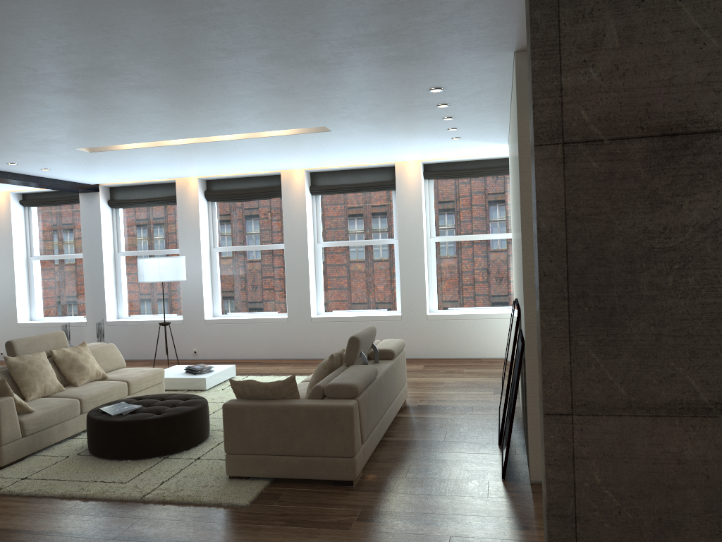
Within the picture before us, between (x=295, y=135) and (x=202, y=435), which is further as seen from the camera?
(x=295, y=135)

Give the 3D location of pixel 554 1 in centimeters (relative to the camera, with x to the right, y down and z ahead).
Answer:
(71, -99, 229)

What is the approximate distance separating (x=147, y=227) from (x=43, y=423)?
5845mm

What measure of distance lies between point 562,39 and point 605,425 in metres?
1.43

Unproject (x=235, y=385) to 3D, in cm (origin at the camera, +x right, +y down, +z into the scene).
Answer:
(-94, 86, 470)

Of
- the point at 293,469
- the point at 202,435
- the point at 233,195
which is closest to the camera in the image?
the point at 293,469

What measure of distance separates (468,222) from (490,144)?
1801 mm

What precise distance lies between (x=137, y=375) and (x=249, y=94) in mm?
3651

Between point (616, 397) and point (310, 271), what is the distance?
7.89 m

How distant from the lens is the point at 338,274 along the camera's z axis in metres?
10.1

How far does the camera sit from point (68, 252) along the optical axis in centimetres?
1128

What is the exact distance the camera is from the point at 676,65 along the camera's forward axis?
7.26 feet

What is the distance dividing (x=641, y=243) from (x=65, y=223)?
11.0 metres

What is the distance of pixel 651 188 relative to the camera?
225cm

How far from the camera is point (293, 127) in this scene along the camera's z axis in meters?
6.52

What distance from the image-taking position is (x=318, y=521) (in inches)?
154

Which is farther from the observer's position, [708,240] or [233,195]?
[233,195]

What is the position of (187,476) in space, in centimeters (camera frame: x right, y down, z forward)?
(-132, 156, 475)

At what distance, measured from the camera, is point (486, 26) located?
379 cm

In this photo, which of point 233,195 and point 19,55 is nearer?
point 19,55

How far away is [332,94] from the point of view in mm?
5235

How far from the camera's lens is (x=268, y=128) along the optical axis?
21.4 feet

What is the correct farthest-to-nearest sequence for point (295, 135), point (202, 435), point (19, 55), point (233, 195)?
point (233, 195) → point (295, 135) → point (202, 435) → point (19, 55)
